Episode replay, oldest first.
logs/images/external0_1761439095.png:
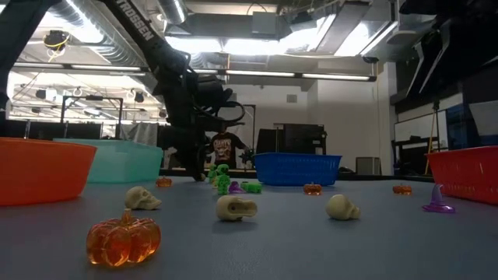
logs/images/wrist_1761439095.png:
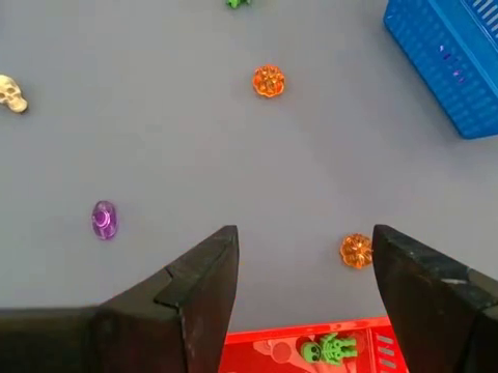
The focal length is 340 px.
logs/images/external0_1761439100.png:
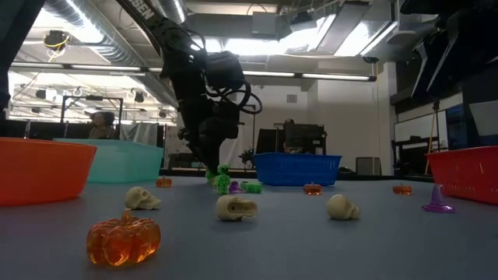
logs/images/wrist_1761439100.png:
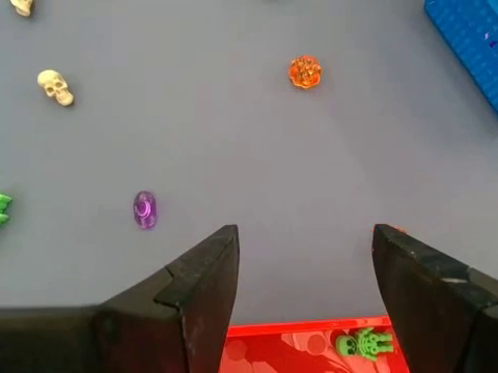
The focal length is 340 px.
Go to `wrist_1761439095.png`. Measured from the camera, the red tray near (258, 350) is 20.8 centimetres away.
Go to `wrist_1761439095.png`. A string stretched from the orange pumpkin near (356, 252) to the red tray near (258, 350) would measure 9.0 centimetres.
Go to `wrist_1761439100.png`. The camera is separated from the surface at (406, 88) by 25.4 centimetres.
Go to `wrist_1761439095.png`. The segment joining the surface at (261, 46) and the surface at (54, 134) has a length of 16.2 centimetres.
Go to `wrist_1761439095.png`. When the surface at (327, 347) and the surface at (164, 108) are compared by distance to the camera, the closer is the surface at (327, 347).
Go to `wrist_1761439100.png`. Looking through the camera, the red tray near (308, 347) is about 20.7 centimetres away.
